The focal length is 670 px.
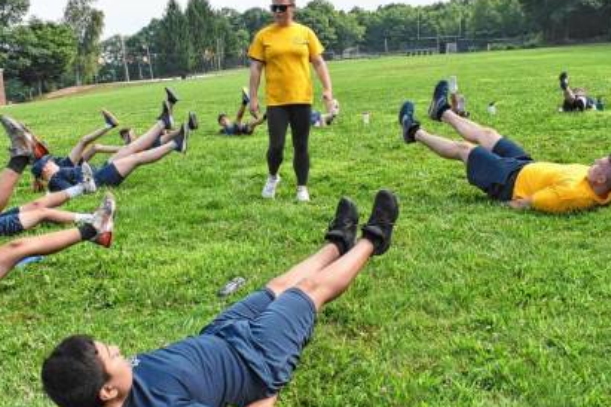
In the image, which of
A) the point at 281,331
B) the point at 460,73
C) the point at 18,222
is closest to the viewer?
the point at 281,331

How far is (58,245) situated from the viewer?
17.5ft

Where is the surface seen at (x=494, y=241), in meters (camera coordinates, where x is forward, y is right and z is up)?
(5.98, 1.62, -0.33)

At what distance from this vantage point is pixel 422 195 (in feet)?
25.9

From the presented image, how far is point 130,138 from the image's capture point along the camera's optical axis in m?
10.9

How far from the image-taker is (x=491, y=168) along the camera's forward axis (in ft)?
24.0

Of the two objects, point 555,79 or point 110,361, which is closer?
point 110,361

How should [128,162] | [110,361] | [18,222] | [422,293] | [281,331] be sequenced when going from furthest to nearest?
[128,162] → [18,222] → [422,293] → [281,331] → [110,361]

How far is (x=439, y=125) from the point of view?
1308cm

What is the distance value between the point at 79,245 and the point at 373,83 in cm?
2314

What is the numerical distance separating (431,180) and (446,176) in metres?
0.31

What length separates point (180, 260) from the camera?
19.6ft

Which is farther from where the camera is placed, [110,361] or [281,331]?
[281,331]

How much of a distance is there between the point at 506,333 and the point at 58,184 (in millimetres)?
5736

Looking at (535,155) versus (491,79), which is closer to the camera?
(535,155)

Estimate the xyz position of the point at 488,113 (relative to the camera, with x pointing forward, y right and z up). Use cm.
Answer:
(1417, 374, 186)

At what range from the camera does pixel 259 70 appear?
811cm

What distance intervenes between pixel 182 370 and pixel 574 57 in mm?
42484

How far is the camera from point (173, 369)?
333 cm

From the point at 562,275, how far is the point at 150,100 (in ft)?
98.9

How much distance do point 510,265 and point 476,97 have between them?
44.2 feet

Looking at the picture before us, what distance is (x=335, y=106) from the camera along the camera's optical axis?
826 cm

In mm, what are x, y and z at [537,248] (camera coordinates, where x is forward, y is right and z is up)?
(5726, 1900, -372)
